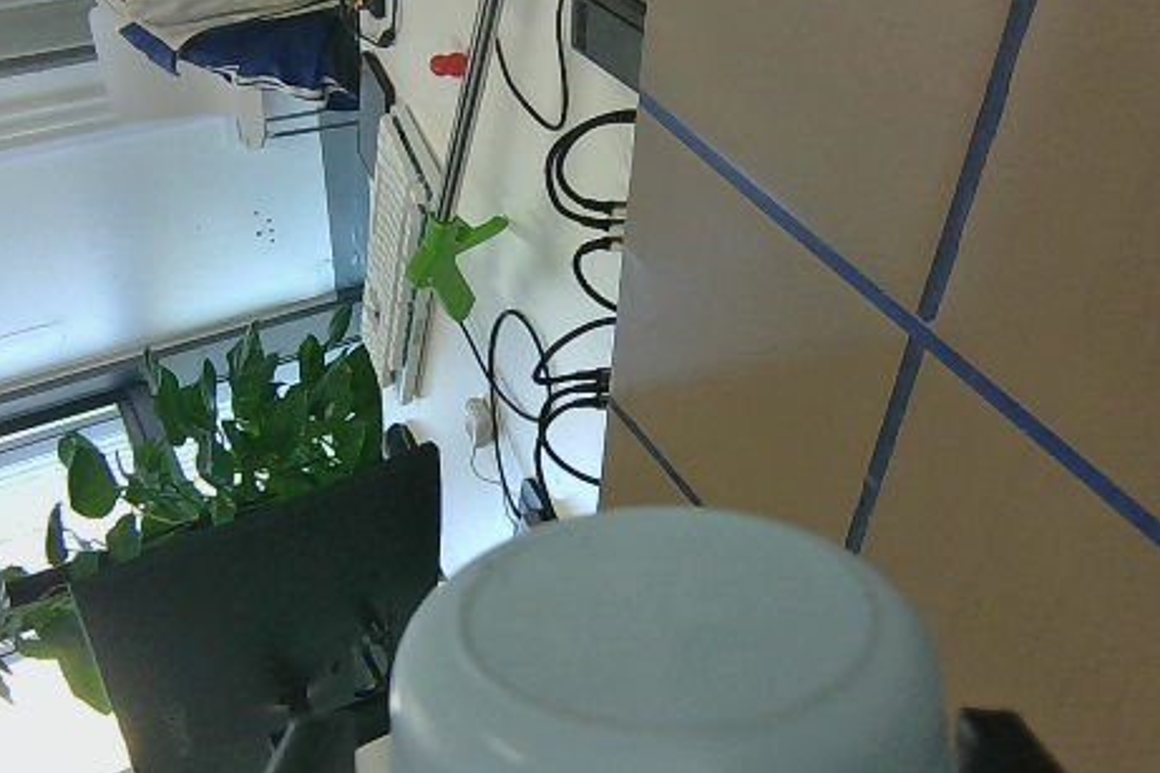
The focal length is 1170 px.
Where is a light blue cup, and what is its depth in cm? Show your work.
Pixel: (670, 726)
Endpoints: (393, 723), (944, 723)
Size in the image = 944 - 393 = 551 px
Actual size ≈ 5.7 cm
Distance = focal length · actual size / size in the image = 1170 · 5.7 / 551 = 12.1 cm
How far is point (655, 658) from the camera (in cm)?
12.2
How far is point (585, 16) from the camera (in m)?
0.80
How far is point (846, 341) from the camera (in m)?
0.57
